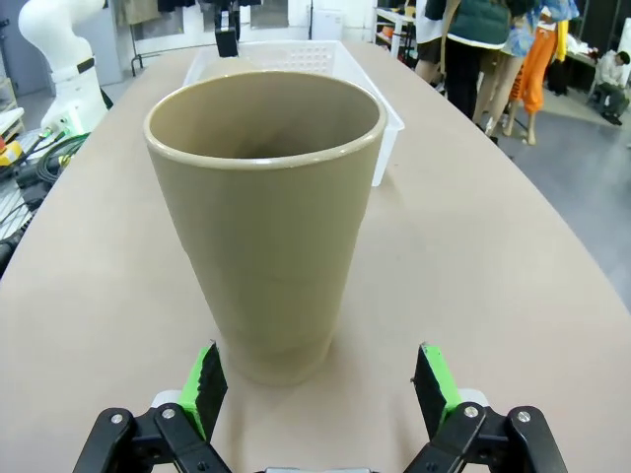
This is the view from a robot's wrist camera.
Is point (x=156, y=254) or is point (x=605, y=206) the farther one from the camera? Use a full sentence. Answer: In terms of distance to the camera, between point (x=156, y=254) and point (x=605, y=206) the larger belongs to point (x=605, y=206).
Camera-to-point (x=604, y=292) range? Use millimeters. Use a full sentence. Answer: Judging by eye, point (x=604, y=292) is 266 mm from the camera.
What's the as-the-crow-flies distance from point (x=591, y=145) to point (x=605, y=206)? Use millimeters. Use a full sentence. Answer: The actual distance between point (x=591, y=145) and point (x=605, y=206) is close to 1221 mm.
If you measured straight from point (x=604, y=292) to point (x=390, y=434) with a ruler, what would you get? Use millimeters. Use a full sentence. Answer: The segment joining point (x=604, y=292) and point (x=390, y=434) has a length of 257 mm.
Let me know the depth of point (x=105, y=40). Use millimeters. Use a full sentence. Answer: From where the picture was taken, point (x=105, y=40) is about 2811 mm away.
How far back from the lens is point (x=460, y=356)? Use millimeters. Use a full sentence. Answer: Judging by eye, point (x=460, y=356) is 225 mm from the camera.
Straight-line distance, point (x=156, y=254) to point (x=105, y=40)? Use millimeters. Use a full sentence. Answer: The real-world distance between point (x=156, y=254) and point (x=105, y=40) is approximately 3909 mm.
